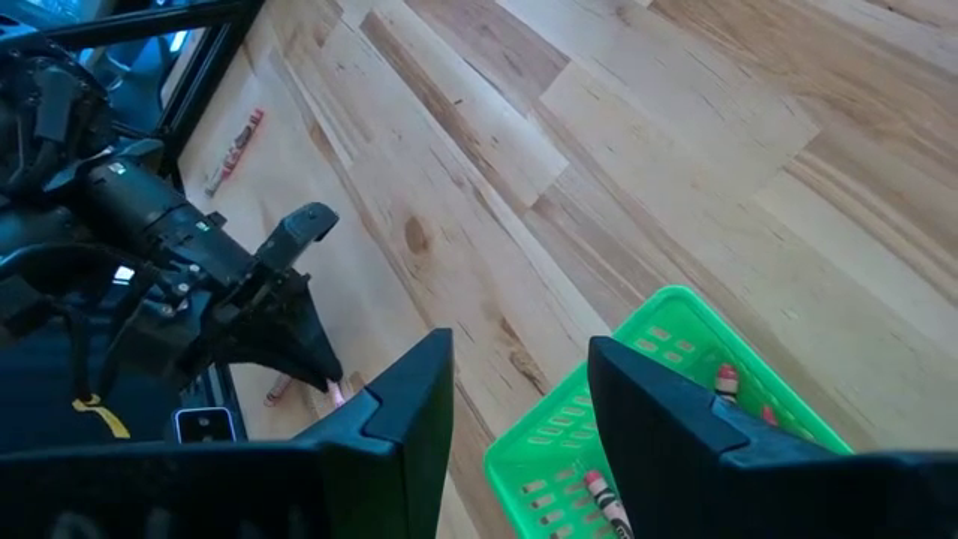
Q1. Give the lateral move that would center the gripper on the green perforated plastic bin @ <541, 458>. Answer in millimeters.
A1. 13 right

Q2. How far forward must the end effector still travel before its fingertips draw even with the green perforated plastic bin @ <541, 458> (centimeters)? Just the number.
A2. 8.1

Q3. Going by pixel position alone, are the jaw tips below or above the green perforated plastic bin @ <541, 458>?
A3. above

